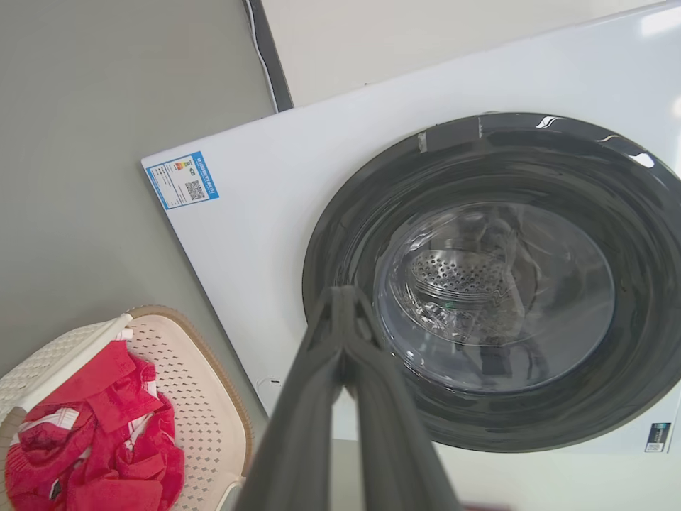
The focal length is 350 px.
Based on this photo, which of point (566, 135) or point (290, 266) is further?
point (290, 266)

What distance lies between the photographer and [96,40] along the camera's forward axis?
48.3cm

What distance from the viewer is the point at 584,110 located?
0.336 m

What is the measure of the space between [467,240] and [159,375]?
0.422 meters

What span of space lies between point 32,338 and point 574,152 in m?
0.596

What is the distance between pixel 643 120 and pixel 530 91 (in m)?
0.109

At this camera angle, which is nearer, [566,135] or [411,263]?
[566,135]

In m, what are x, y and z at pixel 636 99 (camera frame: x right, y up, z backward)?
(0.281, 0.149, -0.316)

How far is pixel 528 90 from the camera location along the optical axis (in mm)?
342

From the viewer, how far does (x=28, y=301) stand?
0.360 m

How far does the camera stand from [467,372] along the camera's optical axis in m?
0.521

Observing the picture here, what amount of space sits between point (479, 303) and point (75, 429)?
50.2cm

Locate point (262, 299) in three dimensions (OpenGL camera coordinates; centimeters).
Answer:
(-11.6, -6.5, -52.0)

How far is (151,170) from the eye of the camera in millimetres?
473

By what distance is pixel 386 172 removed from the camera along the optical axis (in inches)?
14.96

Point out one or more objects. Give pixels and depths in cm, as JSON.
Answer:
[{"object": "basket", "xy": [191, 376], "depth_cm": 42.8}]

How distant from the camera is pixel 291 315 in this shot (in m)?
0.520
